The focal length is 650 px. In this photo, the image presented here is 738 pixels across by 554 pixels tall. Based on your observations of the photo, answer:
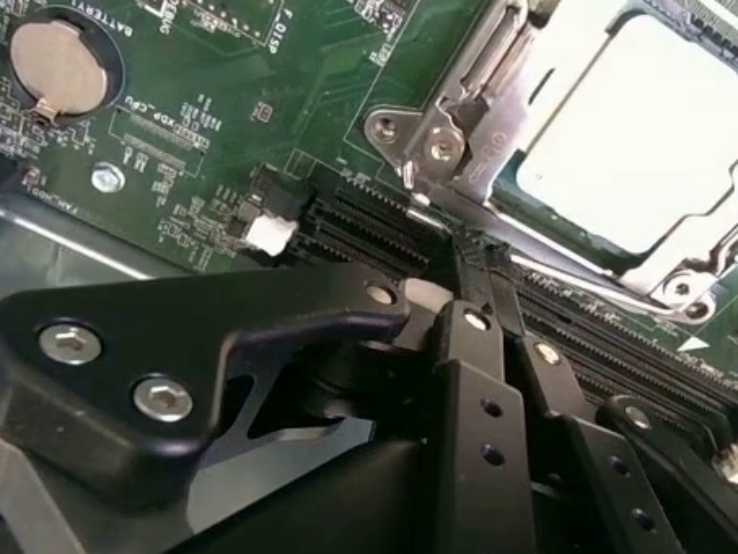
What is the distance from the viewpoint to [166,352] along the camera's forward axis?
0.078m

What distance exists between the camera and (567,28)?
0.124 m

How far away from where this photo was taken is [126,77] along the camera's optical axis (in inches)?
5.89

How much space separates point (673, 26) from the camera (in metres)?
0.121

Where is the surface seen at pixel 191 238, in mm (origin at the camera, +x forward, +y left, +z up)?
(172, 45, 10)

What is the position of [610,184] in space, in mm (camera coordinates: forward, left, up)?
(139, -53, 20)

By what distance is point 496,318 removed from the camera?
0.419 feet

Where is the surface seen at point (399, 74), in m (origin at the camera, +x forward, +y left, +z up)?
(0.141, -0.007, 0.043)

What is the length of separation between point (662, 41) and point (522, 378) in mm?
70

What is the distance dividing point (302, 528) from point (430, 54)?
10.3 cm

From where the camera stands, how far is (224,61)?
14.4cm

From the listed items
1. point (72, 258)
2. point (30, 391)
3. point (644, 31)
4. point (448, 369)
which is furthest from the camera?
point (72, 258)

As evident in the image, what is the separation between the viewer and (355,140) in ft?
0.493

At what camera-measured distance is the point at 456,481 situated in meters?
0.073

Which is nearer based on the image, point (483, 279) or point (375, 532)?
point (375, 532)

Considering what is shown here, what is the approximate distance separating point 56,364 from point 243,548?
0.090ft

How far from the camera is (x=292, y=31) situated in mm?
139

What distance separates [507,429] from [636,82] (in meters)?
0.079

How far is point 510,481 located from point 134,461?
43mm

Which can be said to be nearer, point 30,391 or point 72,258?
point 30,391

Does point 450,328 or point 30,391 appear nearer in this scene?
point 30,391

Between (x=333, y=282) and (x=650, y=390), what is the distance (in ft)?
0.382

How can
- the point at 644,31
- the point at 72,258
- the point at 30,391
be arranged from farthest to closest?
1. the point at 72,258
2. the point at 644,31
3. the point at 30,391
